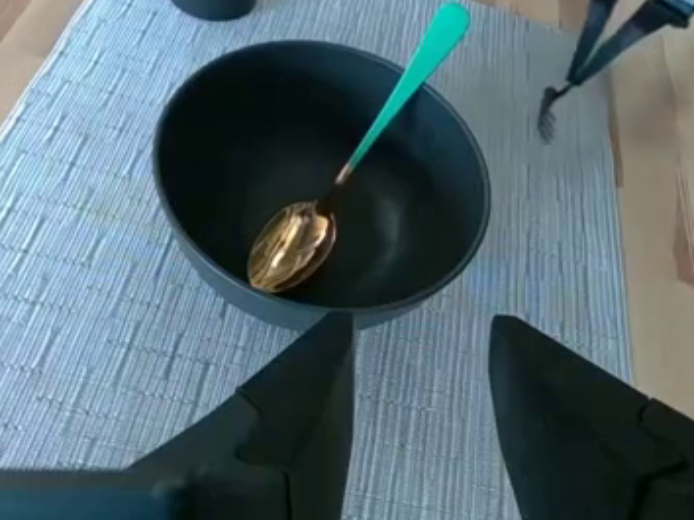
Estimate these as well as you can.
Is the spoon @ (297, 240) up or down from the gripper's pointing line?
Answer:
down
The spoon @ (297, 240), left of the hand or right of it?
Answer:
left
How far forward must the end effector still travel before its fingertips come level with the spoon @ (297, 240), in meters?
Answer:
0.196 m
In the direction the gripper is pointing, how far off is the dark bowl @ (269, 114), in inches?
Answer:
9.6 in
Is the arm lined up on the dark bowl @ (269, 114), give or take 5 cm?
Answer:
no
